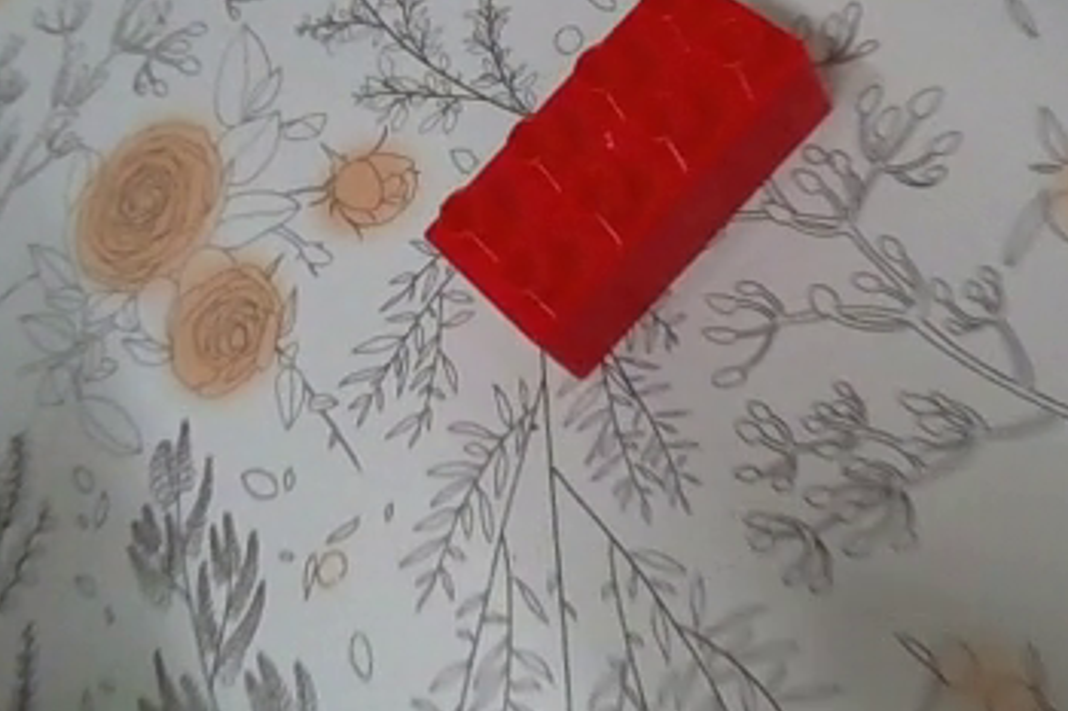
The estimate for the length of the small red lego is 6 centimetres.
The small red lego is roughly 4 centimetres across.
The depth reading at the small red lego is 19 centimetres.
